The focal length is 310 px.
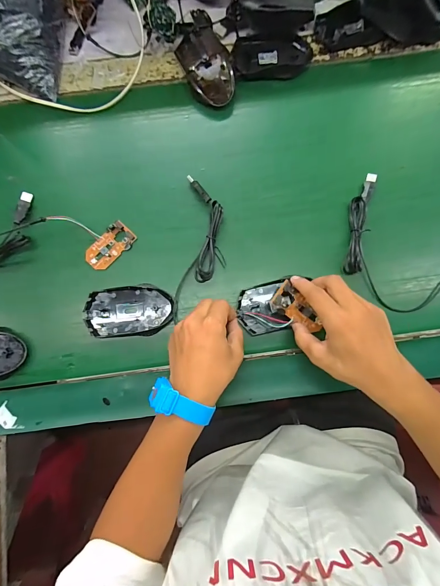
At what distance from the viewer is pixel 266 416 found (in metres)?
0.553

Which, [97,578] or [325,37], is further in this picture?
[325,37]

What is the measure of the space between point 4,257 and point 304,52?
1.687 ft

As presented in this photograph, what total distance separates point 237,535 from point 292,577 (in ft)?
0.209

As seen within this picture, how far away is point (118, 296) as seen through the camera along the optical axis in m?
0.405

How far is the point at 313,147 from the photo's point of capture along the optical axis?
0.444 meters

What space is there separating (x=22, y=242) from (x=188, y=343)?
0.282 metres

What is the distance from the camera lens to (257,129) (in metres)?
0.455

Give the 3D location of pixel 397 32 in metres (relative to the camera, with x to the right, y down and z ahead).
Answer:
(0.257, -0.376, 0.447)

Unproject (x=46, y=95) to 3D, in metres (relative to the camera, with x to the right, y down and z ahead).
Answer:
(-0.248, -0.282, 0.441)

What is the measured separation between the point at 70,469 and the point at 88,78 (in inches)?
42.02

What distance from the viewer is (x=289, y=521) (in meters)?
0.329

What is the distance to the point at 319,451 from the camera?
474 mm

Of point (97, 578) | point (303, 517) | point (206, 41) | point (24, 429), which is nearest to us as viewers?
point (97, 578)

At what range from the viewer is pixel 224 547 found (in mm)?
287

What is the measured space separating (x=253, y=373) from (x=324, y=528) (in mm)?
175

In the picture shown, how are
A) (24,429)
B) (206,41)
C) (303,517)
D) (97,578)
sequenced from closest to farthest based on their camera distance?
(97,578) < (303,517) < (24,429) < (206,41)

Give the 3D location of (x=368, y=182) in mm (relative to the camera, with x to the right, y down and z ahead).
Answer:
(202, -150, 421)

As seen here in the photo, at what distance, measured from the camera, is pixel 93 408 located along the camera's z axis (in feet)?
1.254

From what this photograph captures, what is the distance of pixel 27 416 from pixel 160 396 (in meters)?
0.203

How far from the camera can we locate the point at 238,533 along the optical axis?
0.308 m

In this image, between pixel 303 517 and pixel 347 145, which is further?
pixel 347 145

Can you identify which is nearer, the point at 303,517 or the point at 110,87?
the point at 303,517
